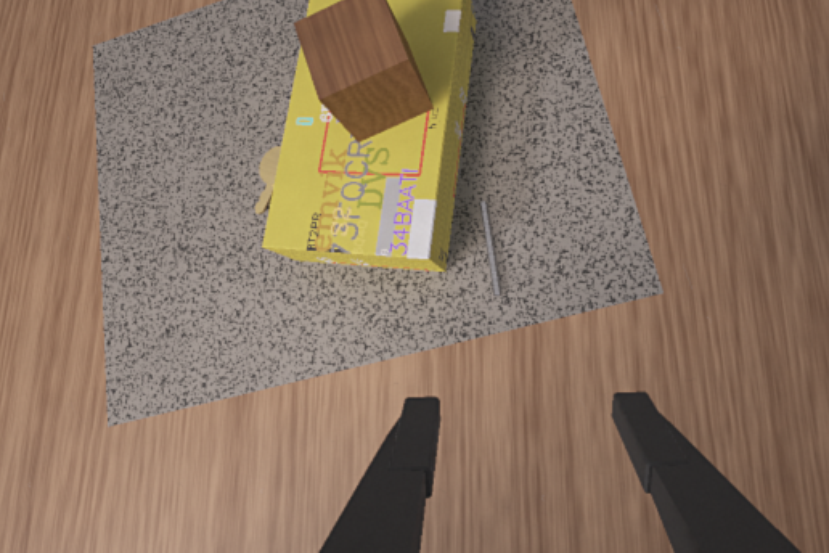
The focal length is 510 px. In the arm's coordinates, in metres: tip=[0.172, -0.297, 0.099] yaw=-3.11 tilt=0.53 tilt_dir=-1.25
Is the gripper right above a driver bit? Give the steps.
Driver bit: at (490, 249)
Spot straight below the gripper: (551, 385)
Offset right in the picture ≈ -0.031 m
Offset up in the picture ≈ 0.077 m
Picture right, in the arm's axes = (cos(yaw), sin(yaw)) = (cos(-3.11), sin(-3.11)) = (-1.000, -0.032)
Picture up, in the arm's axes = (-sin(yaw), cos(yaw)) = (0.032, -1.000)
Move = offset right × picture right + offset up × picture up = -0.031 × (-1.000, -0.032) + 0.077 × (0.032, -1.000) = (0.033, -0.076) m
Goal = tip + move = (0.172, -0.297) + (0.033, -0.076) = (0.205, -0.373) m
Length of the move = √(0.033² + (-0.076)²) = 0.083 m
Lined up (within 0.02 m)? 0.083 ≥ 0.02, so no
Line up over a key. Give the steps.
Key: at (267, 177)
Spot straight below the gripper: (551, 385)
Offset right in the picture ≈ -0.178 m
Offset up in the picture ≈ 0.136 m
Picture right, in the arm's axes = (cos(yaw), sin(yaw)) = (cos(-3.11), sin(-3.11)) = (-1.000, -0.032)
Picture up, in the arm's axes = (-sin(yaw), cos(yaw)) = (0.032, -1.000)
Move = offset right × picture right + offset up × picture up = -0.178 × (-1.000, -0.032) + 0.136 × (0.032, -1.000) = (0.182, -0.130) m
Goal = tip + move = (0.172, -0.297) + (0.182, -0.130) = (0.354, -0.427) m
Length of the move = √(0.182² + (-0.130)²) = 0.224 m
Lined up before the move (within 0.02 m)? 0.224 ≥ 0.02, so no
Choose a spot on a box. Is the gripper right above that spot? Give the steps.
Box: at (391, 169)
Spot straight below the gripper: (551, 385)
Offset right in the picture ≈ -0.080 m
Offset up in the picture ≈ 0.118 m
Picture right, in the arm's axes = (cos(yaw), sin(yaw)) = (cos(-3.11), sin(-3.11)) = (-1.000, -0.032)
Picture up, in the arm's axes = (-sin(yaw), cos(yaw)) = (0.032, -1.000)
Move = offset right × picture right + offset up × picture up = -0.080 × (-1.000, -0.032) + 0.118 × (0.032, -1.000) = (0.084, -0.115) m
Goal = tip + move = (0.172, -0.297) + (0.084, -0.115) = (0.256, -0.412) m
Length of the move = √(0.084² + (-0.115)²) = 0.142 m
Lined up (within 0.02 m)? 0.142 ≥ 0.02, so no
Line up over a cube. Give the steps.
Cube: at (363, 65)
Spot straight below the gripper: (551, 385)
Offset right in the picture ≈ -0.077 m
Offset up in the picture ≈ 0.151 m
Picture right, in the arm's axes = (cos(yaw), sin(yaw)) = (cos(-3.11), sin(-3.11)) = (-1.000, -0.032)
Picture up, in the arm's axes = (-sin(yaw), cos(yaw)) = (0.032, -1.000)
Move = offset right × picture right + offset up × picture up = -0.077 × (-1.000, -0.032) + 0.151 × (0.032, -1.000) = (0.082, -0.149) m
Goal = tip + move = (0.172, -0.297) + (0.082, -0.149) = (0.254, -0.446) m
Length of the move = √(0.082² + (-0.149)²) = 0.170 m
Lined up before the move (within 0.02 m)? 0.170 ≥ 0.02, so no
